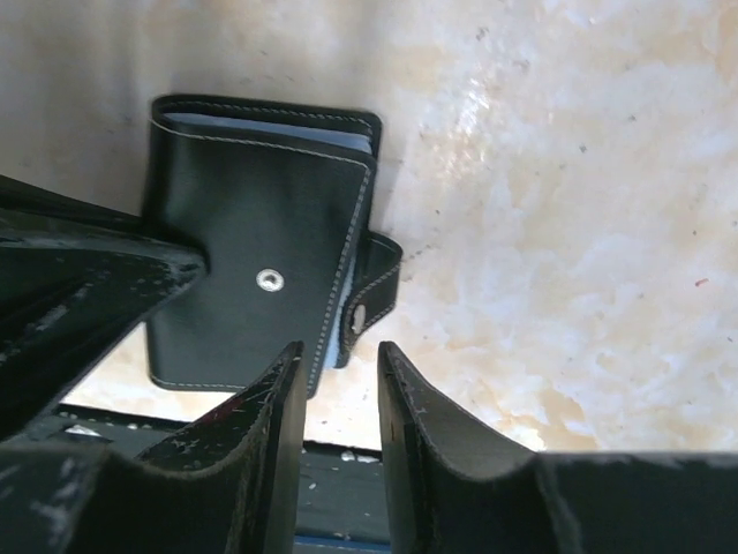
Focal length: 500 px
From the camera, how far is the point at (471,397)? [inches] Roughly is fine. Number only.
9
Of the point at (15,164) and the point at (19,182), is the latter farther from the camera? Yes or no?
no
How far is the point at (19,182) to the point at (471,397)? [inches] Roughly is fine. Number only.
8
